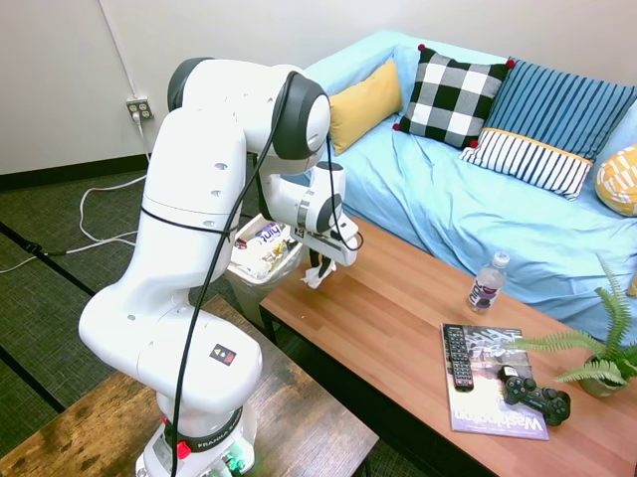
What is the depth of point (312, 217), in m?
0.842
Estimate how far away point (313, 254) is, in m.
1.075
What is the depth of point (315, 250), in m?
1.062
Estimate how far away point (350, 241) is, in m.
0.973
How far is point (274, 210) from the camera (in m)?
0.864
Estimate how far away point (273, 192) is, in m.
0.829
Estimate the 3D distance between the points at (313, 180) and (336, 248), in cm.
19.3
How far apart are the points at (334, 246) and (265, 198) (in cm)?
24.5
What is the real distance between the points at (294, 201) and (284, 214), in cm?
3.7
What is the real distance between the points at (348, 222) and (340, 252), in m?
0.081
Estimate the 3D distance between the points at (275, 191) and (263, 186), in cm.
3.6
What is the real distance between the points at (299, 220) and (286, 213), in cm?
3.2
